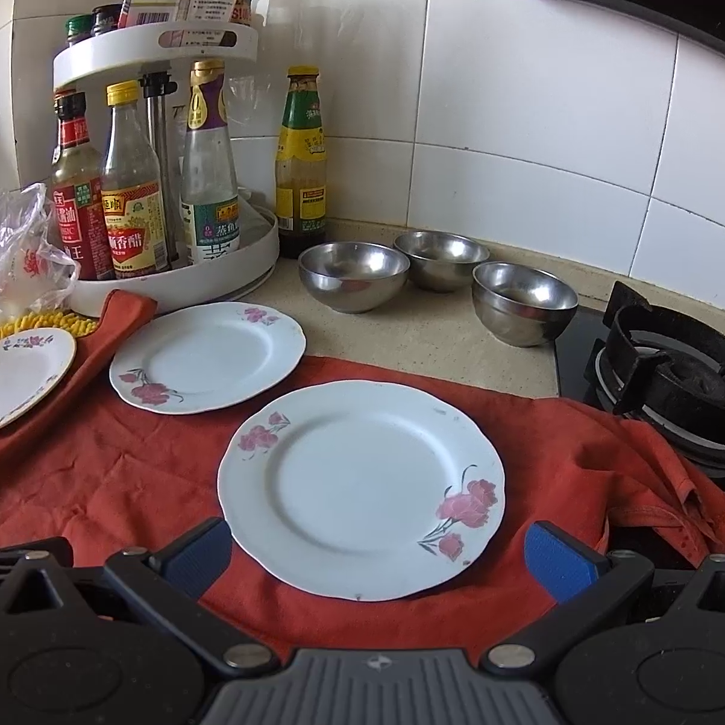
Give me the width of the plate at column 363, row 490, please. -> 6.9 in
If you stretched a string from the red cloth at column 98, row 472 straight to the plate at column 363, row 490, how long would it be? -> 7.5 in
